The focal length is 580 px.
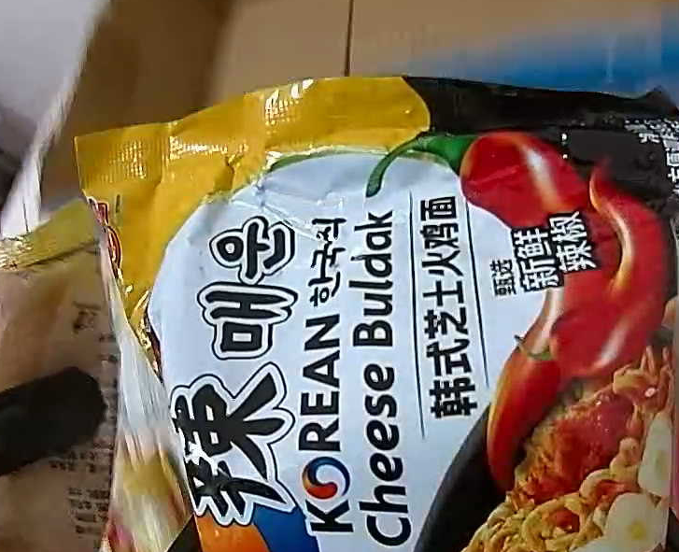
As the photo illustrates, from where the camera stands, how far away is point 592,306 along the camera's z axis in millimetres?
75

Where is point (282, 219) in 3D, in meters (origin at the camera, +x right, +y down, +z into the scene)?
(-0.009, -0.009, 0.088)

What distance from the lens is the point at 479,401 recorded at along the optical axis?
0.075 m

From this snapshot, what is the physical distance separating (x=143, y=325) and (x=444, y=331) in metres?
0.049

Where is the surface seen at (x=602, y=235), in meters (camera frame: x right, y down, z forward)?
(0.038, -0.007, 0.077)

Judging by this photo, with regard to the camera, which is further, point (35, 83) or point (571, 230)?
point (35, 83)

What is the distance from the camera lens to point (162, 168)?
9.9cm

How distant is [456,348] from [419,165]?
2.9 centimetres

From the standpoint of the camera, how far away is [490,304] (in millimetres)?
78

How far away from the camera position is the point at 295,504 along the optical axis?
0.253ft

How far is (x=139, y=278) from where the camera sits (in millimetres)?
94

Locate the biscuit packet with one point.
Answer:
(45,322)

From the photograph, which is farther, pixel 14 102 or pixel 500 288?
pixel 14 102

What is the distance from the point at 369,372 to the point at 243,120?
48 mm

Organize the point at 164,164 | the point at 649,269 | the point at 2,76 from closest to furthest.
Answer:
1. the point at 649,269
2. the point at 164,164
3. the point at 2,76

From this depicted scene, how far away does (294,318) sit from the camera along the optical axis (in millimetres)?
82

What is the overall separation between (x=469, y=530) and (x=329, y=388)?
28 millimetres

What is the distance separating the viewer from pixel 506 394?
7.5 cm
